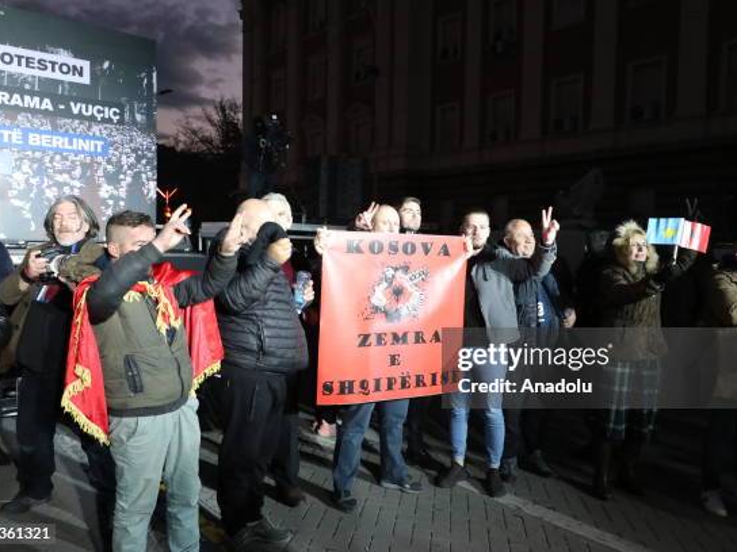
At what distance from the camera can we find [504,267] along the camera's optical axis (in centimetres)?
456

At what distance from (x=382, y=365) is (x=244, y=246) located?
4.18ft

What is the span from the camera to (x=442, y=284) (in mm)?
4458

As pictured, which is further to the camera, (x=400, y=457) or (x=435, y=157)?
(x=435, y=157)

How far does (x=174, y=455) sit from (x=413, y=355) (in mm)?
1892

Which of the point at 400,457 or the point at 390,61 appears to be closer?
the point at 400,457

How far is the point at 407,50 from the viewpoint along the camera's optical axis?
91.7 ft

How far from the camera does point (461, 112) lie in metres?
26.9

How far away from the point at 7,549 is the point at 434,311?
2.84m

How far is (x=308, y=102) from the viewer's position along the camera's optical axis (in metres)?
33.8

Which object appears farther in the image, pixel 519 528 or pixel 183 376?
pixel 519 528

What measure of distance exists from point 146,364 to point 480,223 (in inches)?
104

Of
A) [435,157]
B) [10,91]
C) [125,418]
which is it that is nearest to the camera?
[125,418]

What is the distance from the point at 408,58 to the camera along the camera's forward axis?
28.0m

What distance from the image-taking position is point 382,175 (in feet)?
95.5

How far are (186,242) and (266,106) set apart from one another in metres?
31.5

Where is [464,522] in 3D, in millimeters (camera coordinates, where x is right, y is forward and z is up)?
(586, 4005, -1516)

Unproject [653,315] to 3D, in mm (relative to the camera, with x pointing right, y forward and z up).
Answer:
(1904, 4363, -267)

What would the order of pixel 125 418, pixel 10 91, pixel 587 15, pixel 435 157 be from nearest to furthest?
pixel 125 418
pixel 10 91
pixel 587 15
pixel 435 157

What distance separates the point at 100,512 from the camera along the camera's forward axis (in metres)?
3.96

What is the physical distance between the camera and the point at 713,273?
4368 mm

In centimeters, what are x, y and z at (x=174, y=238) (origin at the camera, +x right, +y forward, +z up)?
(-78, 260, 15)

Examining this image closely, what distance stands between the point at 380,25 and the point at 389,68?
2080 mm
